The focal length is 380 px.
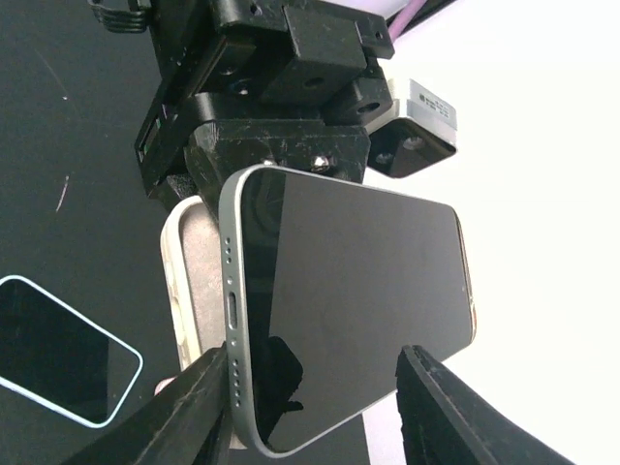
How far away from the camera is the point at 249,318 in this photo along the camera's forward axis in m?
0.09

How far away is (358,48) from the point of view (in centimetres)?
11.1

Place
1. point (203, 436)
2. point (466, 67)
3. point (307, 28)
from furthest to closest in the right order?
point (466, 67), point (307, 28), point (203, 436)

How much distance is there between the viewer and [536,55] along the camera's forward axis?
1.868 feet

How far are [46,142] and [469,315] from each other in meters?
0.42

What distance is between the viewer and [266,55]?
0.10 metres

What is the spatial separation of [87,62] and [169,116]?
16.68 inches

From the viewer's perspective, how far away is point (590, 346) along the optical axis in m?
0.48

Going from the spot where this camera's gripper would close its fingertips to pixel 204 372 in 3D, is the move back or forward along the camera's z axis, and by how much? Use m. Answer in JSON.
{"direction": "back", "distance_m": 0.020}

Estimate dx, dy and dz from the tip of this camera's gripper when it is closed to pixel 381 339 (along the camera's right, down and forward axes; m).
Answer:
(0.022, 0.001, 0.028)

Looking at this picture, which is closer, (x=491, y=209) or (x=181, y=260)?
(x=181, y=260)

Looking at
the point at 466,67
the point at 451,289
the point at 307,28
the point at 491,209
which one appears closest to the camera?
the point at 307,28

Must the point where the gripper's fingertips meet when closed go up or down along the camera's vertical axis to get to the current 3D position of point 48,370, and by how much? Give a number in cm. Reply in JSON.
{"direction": "down", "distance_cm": 8.6}

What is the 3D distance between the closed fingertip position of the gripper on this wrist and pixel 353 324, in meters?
0.02

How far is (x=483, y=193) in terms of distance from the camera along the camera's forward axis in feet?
1.92

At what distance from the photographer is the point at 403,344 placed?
0.440 ft

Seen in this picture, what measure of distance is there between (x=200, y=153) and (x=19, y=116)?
0.38 metres

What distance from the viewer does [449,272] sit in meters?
0.17

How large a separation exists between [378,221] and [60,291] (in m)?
0.35

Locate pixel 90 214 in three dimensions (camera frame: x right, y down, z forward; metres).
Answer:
(-0.230, -0.020, 0.401)

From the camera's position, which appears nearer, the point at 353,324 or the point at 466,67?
the point at 353,324

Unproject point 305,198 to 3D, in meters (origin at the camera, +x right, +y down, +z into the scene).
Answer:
(0.000, -0.010, 0.105)

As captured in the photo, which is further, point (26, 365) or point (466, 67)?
point (466, 67)

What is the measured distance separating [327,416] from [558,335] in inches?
20.64

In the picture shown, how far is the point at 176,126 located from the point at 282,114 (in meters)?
0.03

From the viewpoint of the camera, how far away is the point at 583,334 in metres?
0.48

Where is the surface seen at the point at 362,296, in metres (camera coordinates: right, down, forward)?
(0.018, 0.020, 0.118)
